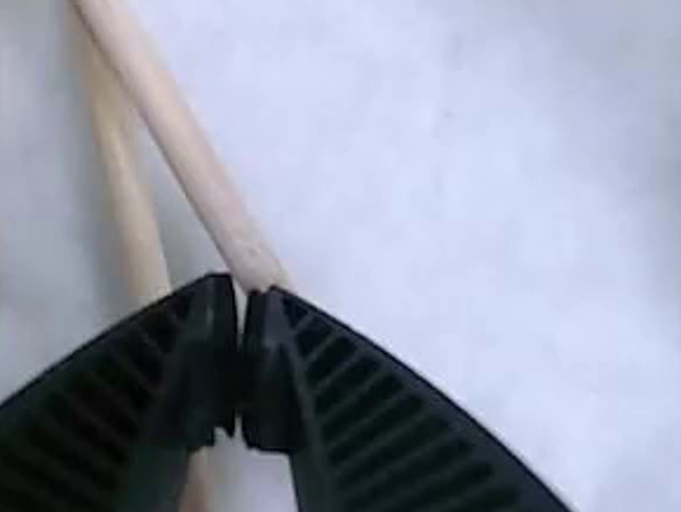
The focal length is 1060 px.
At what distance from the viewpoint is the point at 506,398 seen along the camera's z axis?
150 millimetres

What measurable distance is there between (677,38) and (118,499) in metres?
0.104

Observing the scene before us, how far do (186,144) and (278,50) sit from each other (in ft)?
0.067

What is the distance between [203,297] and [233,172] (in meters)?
0.029

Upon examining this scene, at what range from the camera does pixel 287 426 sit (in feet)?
0.379

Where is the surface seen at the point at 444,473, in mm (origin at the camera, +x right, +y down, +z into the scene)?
(10, 20, 100)

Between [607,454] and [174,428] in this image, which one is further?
[607,454]

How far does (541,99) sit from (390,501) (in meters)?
0.076

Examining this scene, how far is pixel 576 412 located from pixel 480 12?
0.058 m

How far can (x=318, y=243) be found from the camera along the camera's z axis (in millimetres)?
151

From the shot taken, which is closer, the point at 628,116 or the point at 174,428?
the point at 174,428

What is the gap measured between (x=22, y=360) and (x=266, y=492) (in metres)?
0.038

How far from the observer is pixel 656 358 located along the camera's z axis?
15.1 cm

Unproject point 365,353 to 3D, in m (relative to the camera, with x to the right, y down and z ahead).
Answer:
(0.003, 0.011, 0.117)

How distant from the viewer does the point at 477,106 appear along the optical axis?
0.152 m

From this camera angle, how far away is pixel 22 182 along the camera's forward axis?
0.488 ft

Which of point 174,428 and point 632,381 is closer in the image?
point 174,428

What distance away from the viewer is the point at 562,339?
15.1 cm

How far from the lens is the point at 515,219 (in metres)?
0.152

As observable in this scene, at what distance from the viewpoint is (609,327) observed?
151mm

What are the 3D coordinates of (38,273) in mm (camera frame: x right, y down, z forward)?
(-42, 2, 148)
